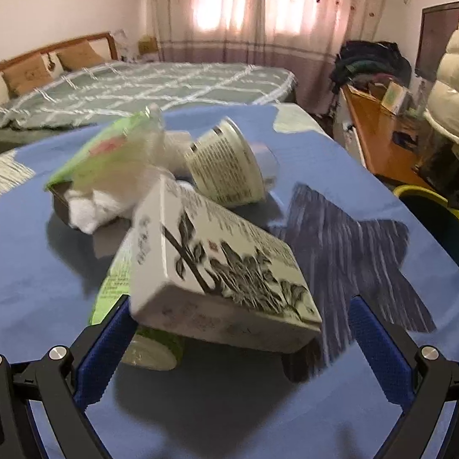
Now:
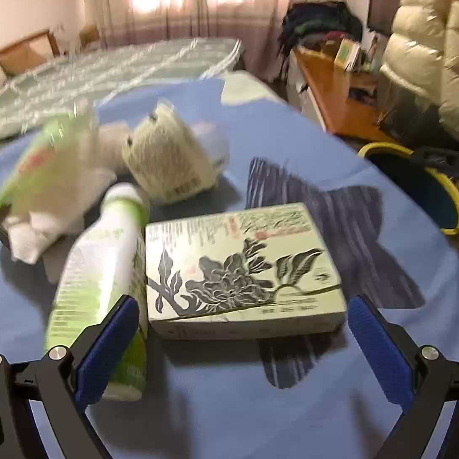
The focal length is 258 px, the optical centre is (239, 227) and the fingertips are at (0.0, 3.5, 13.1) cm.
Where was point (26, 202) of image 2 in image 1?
[89, 180]
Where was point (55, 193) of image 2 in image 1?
[117, 179]
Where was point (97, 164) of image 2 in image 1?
[159, 162]
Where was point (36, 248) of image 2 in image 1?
[95, 221]
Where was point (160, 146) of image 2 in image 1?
[222, 156]
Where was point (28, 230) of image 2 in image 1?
[88, 204]
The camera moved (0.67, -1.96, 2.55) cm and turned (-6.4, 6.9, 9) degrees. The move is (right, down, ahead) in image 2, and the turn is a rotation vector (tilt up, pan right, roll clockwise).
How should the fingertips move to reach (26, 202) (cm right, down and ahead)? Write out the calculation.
In image 1: (89, 180)
Lens distortion: too large to triangulate
Depth ≈ 15.5 cm
Right of the camera ≈ -17.3 cm
Down from the camera ≈ -2.1 cm
Offset = (right, down, depth) − fingertips = (-17.3, -2.1, 15.5) − (0.0, 3.5, 13.1) = (-17.3, -5.6, 2.4) cm
If I closed now, would that point be between the fingertips? no
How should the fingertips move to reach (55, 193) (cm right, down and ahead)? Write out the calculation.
In image 1: (117, 179)
Lens distortion: too large to triangulate
Depth ≈ 16.5 cm
Right of the camera ≈ -14.6 cm
Down from the camera ≈ -2.7 cm
Offset = (right, down, depth) − fingertips = (-14.6, -2.7, 16.5) − (0.0, 3.5, 13.1) = (-14.6, -6.2, 3.4) cm
If I closed now, would that point be between the fingertips? no
